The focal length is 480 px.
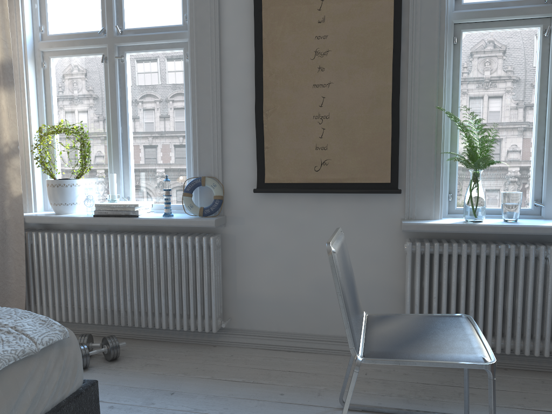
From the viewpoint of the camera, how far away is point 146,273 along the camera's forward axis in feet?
8.93

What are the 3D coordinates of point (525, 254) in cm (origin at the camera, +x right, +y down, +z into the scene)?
(120, 19, 231)

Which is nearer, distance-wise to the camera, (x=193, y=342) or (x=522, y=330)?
(x=522, y=330)

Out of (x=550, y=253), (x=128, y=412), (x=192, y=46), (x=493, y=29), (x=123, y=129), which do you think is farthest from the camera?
(x=123, y=129)

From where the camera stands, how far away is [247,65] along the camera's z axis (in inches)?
103

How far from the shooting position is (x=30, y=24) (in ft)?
9.58

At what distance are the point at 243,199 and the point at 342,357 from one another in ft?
3.35

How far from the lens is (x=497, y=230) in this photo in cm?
225

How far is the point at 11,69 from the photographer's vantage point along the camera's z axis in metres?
2.68

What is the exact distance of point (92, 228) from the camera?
293 cm

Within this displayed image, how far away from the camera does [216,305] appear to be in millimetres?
2687

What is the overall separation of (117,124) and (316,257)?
144 cm

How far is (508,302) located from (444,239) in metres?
0.42

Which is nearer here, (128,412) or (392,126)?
(128,412)

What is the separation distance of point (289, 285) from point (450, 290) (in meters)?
0.86

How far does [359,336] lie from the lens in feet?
5.35

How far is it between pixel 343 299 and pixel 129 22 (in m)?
2.24

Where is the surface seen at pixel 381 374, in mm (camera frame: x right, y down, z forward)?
(524, 788, 2375)

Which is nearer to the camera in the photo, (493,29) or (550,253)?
(550,253)

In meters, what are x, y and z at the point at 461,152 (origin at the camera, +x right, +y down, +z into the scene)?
(0.98, -0.34, 2.53)

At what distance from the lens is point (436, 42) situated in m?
2.37

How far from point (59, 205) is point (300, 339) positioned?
5.33 feet

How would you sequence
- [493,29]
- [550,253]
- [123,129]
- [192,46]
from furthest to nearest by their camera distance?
[123,129] > [192,46] > [493,29] > [550,253]
